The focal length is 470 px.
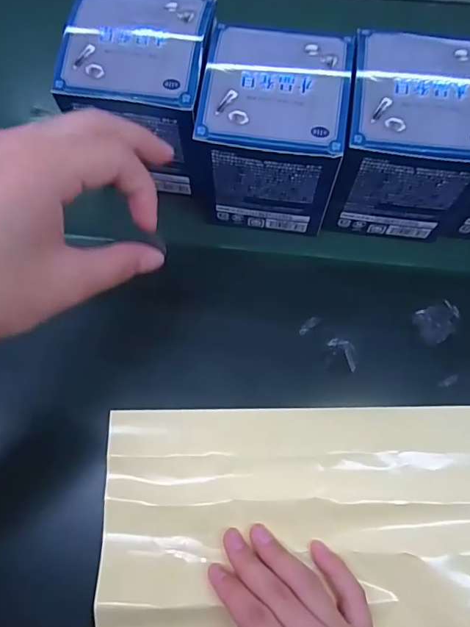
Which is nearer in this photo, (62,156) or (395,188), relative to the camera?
(62,156)

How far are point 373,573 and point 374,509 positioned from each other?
0.116 feet

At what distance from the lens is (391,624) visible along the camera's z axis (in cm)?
26.0

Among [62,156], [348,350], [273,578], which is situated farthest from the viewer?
[348,350]

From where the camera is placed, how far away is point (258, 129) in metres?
0.257

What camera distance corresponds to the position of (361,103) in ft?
0.846

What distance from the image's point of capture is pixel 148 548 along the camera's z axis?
10.87 inches

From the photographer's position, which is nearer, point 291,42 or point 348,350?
point 291,42

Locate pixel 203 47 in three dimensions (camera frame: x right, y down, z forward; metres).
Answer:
(-0.017, -0.147, 0.267)

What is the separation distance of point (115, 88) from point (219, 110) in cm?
6.1

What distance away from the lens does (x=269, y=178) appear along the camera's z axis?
278mm

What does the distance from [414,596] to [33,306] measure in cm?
25.5

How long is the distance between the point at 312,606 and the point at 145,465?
123mm

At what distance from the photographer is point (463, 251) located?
0.339 metres

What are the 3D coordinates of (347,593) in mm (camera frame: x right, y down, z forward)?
(62, 154, 256)

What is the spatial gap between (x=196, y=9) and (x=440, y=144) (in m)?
0.157

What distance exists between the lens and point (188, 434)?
30.9 centimetres

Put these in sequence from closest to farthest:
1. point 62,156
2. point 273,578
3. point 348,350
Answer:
point 62,156
point 273,578
point 348,350

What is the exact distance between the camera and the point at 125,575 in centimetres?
26.8

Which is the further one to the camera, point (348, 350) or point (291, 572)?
point (348, 350)

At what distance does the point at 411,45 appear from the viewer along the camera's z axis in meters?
0.270

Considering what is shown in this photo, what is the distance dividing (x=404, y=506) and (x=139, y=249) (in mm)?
211

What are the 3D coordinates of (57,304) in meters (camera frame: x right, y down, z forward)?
(-0.069, -0.003, 0.184)
